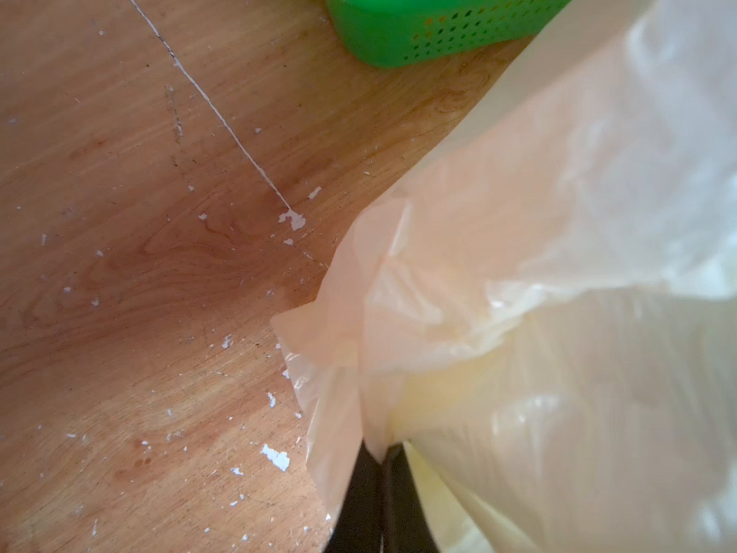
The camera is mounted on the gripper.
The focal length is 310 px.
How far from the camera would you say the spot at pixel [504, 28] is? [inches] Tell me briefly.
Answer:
Looking through the camera, the spot at pixel [504, 28] is about 7.0 inches away.
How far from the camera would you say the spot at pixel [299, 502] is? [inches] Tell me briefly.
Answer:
Looking through the camera, the spot at pixel [299, 502] is about 7.9 inches away.
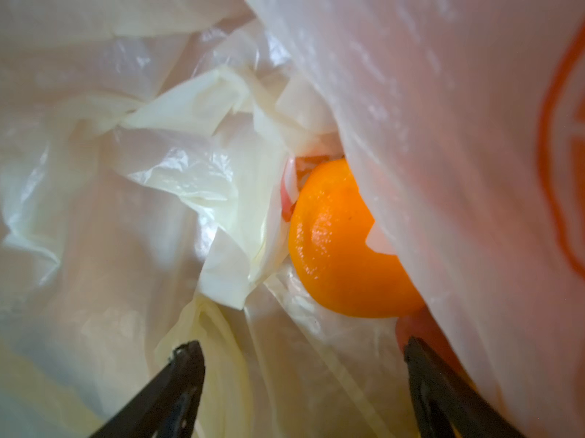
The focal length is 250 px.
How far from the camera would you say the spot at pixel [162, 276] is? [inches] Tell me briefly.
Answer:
Looking through the camera, the spot at pixel [162, 276] is about 6.4 inches away.
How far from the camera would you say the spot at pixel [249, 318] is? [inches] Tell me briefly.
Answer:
Looking through the camera, the spot at pixel [249, 318] is about 6.2 inches away.
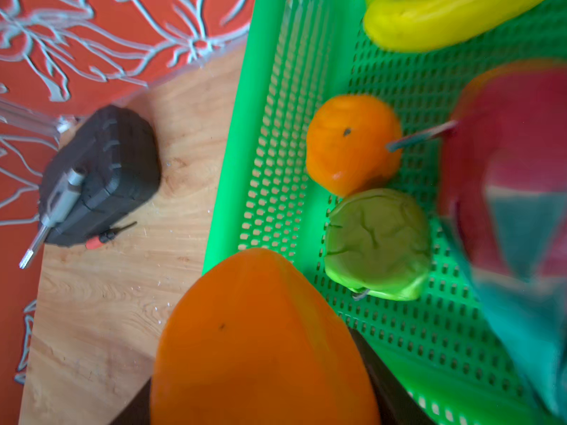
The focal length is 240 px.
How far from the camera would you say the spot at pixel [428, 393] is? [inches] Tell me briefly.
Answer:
Looking through the camera, the spot at pixel [428, 393] is about 6.7 inches away.
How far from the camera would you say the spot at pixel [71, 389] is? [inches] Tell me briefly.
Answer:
Looking through the camera, the spot at pixel [71, 389] is about 16.0 inches away.
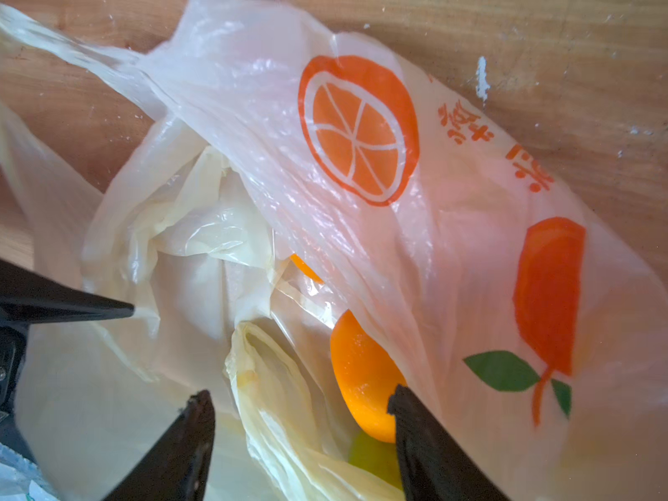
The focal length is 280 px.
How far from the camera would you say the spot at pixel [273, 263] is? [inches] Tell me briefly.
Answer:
Looking through the camera, the spot at pixel [273, 263] is about 8.4 inches away.
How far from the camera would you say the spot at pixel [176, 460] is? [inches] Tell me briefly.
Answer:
Looking through the camera, the spot at pixel [176, 460] is about 2.6 inches away.
